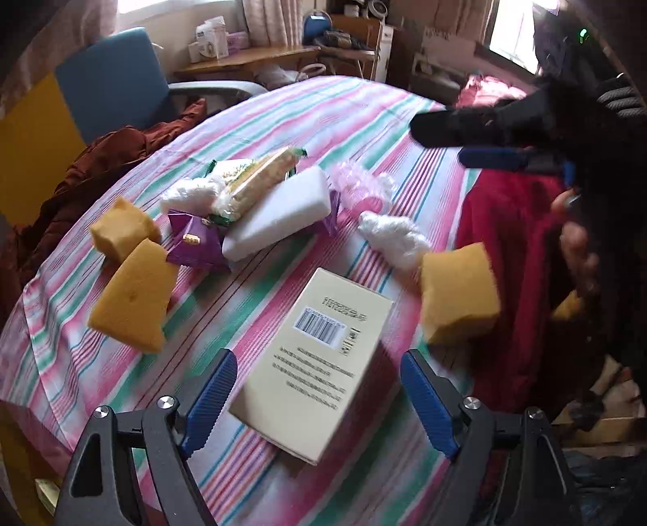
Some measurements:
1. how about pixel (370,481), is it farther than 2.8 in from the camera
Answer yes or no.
Yes
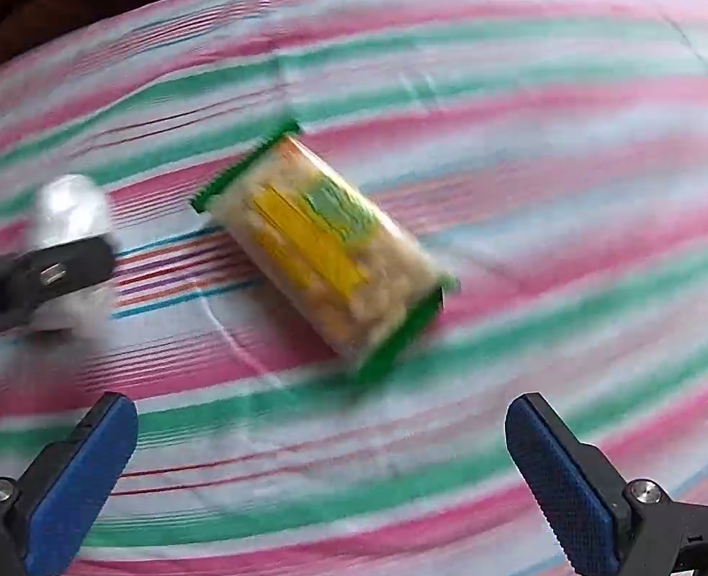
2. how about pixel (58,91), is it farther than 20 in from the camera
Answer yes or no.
No
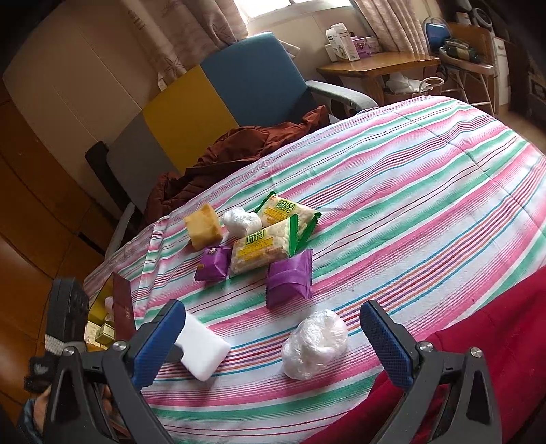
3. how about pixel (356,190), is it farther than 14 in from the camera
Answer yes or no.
No
